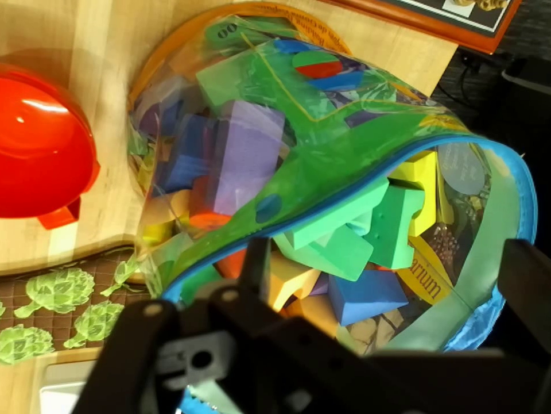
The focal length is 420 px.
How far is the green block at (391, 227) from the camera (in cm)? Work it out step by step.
Actual span ≈ 7.8 cm
Opposite edges: (384, 266), (399, 187)
Span in the image = sqrt((399 - 384)^2 + (266 - 187)^2) = 80 px
Depth = focal length * actual span / span in the image = 420 * 7.8 / 80 = 41.0 cm
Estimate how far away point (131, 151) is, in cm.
42.8
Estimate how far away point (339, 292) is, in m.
0.41
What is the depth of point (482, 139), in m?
0.23
